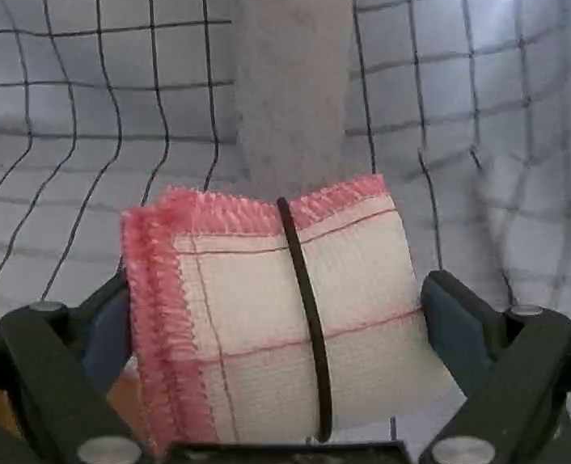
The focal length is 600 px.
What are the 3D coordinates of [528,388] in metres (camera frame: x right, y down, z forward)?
(0.030, 0.021, 0.071)

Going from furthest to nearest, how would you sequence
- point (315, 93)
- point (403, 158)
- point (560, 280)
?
point (403, 158) > point (315, 93) > point (560, 280)

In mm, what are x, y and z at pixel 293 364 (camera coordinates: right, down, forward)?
(2, 27, 122)

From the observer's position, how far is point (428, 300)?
12.6 cm

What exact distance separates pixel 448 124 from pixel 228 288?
0.268 meters

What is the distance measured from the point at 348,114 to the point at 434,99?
0.176 ft

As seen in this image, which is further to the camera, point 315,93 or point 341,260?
point 315,93

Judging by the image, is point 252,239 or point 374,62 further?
point 374,62

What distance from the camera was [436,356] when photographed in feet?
0.423

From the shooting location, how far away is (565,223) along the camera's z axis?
26.8cm

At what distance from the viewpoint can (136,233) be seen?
0.128m

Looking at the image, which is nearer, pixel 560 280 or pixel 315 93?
pixel 560 280

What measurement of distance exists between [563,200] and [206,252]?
0.212m

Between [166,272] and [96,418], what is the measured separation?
0.197ft

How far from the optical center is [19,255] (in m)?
0.312

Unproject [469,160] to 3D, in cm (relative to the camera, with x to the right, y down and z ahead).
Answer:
(10.6, -4.0, 33.8)

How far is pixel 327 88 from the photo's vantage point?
29.9 cm

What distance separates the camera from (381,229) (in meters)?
0.139

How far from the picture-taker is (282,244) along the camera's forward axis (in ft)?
0.442

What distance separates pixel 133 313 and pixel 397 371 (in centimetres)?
5.7

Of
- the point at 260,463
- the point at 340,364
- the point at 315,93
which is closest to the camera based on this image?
the point at 260,463

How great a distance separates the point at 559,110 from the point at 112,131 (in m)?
0.284

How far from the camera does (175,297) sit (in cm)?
12.2
